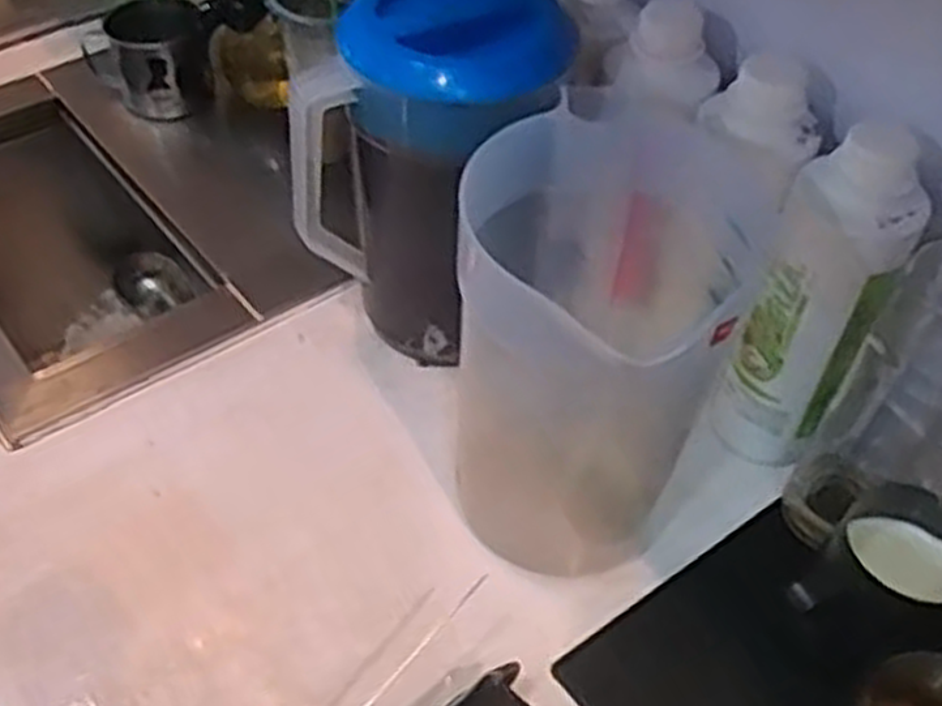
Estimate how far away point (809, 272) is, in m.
0.63
